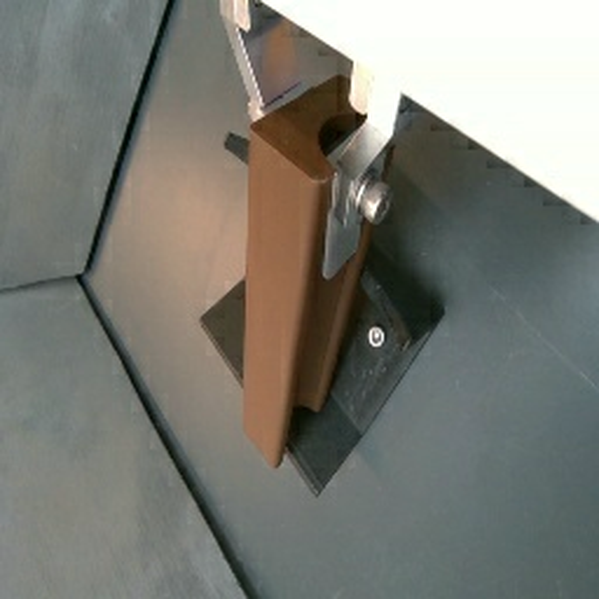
Between the spot at pixel (38, 562) and the spot at pixel (401, 473), the greater distance from the camera belongs to the spot at pixel (38, 562).
Looking through the camera, the spot at pixel (202, 270) is about 12.0 inches away.
The distance from the camera to the spot at pixel (62, 29) is 11.8 inches.
The spot at pixel (202, 270) and the spot at pixel (183, 221) are 1.5 inches apart.
The spot at pixel (183, 221) sits 12.3 inches from the camera.
The spot at pixel (391, 497) is at a depth of 9.1 inches.
